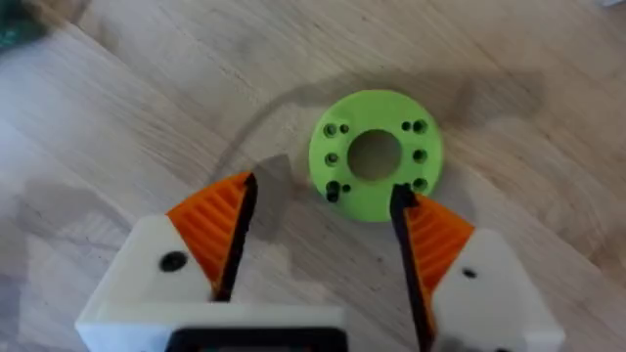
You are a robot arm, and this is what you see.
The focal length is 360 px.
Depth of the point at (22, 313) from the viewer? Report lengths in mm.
293
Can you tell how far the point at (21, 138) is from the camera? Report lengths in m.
0.269
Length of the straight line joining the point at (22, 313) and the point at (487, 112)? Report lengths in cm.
39.3
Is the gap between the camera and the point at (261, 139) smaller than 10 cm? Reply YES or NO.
NO
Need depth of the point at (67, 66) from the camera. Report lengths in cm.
25.8
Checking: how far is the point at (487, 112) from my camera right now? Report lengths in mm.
243
